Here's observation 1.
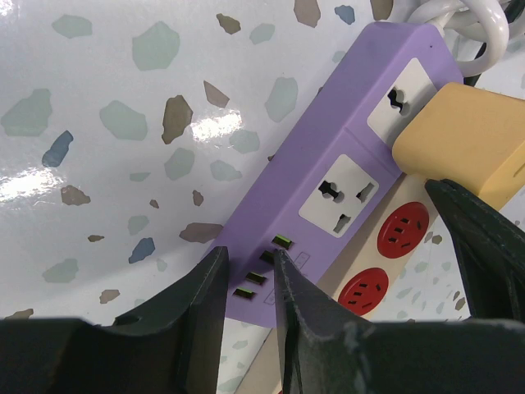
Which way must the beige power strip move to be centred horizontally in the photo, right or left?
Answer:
left
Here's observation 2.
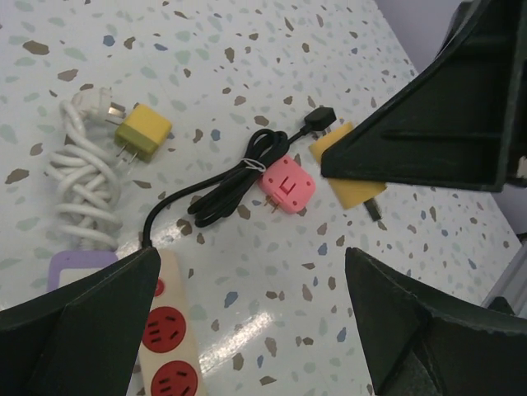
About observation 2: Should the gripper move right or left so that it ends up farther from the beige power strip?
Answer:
right
